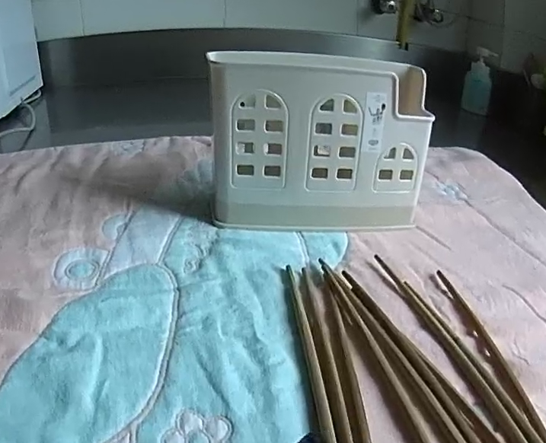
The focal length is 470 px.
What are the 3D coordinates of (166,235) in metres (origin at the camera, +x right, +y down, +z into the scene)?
(-0.090, 0.011, 0.390)

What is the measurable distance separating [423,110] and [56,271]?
0.348 meters

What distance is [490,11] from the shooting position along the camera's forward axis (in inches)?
40.73

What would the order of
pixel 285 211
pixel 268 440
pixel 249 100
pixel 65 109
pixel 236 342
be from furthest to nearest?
pixel 65 109 → pixel 285 211 → pixel 249 100 → pixel 236 342 → pixel 268 440

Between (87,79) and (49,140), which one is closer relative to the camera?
(49,140)

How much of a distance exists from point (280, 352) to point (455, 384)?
0.116 metres

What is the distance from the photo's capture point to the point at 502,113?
1058 millimetres

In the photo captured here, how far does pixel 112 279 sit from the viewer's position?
32.8 centimetres

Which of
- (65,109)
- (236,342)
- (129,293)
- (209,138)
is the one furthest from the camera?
(65,109)

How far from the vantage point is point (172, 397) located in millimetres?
239

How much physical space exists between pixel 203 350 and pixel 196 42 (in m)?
0.946

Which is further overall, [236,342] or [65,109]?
[65,109]

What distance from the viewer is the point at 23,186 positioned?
46.5 centimetres

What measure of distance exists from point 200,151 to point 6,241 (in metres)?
0.275

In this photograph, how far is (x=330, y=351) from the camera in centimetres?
28.2

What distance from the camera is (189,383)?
249 millimetres

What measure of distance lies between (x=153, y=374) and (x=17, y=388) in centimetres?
8.2

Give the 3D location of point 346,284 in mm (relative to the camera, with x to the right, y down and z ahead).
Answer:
(54, 44, 339)

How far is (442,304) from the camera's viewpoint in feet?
1.110

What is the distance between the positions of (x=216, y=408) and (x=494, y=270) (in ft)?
0.943

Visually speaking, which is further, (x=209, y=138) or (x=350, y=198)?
(x=209, y=138)

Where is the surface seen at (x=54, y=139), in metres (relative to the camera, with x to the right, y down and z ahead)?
(-0.320, -0.135, 0.650)

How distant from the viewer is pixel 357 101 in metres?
0.369
